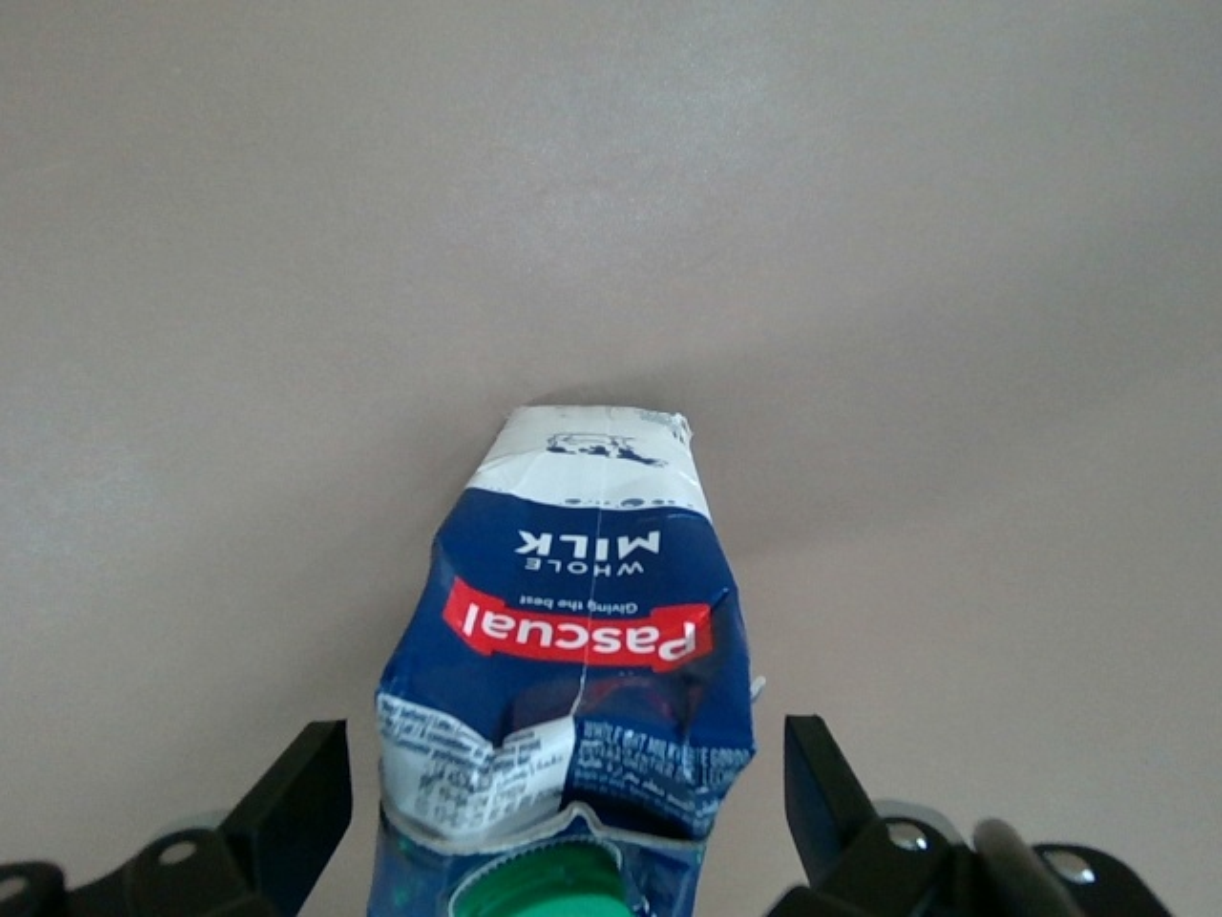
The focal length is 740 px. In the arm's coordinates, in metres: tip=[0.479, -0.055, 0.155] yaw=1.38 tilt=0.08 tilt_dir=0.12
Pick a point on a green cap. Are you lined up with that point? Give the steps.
Green cap: at (554, 883)
Going straight down, the gripper lands at: (566, 730)
Gap right in the picture ≈ 0.000 m
Gap up in the picture ≈ -0.003 m
Picture right, in the arm's axes = (cos(yaw), sin(yaw)) = (cos(1.38), sin(1.38)) = (0.190, 0.982)
Picture up, in the arm's axes = (-sin(yaw), cos(yaw)) = (-0.982, 0.190)
Move = gap right × picture right + gap up × picture up = 0.000 × (0.190, 0.982) + (-0.003) × (-0.982, 0.190) = (0.003, -0.001) m
Target = tip + move = (0.479, -0.055) + (0.003, -0.001) = (0.482, -0.056) m
Length of the move = √(0.003² + (-0.001)²) = 0.003 m
Lined up (within 0.02 m)? 0.003 < 0.02, so yes
